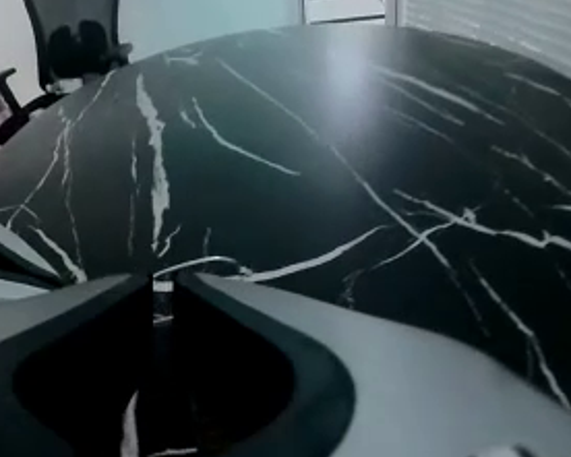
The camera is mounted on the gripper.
which is nearer, pixel column 174, row 174 or pixel column 439, row 81
pixel column 174, row 174
Depth-wise, which is further back, pixel column 381, row 149 or pixel column 402, row 63?
pixel column 402, row 63
What's the range from the camera to pixel column 154, row 162?
273 mm
For this image, determine the depth of pixel column 321, row 203.
243 mm
Say the depth of pixel column 317, row 226.
229 mm
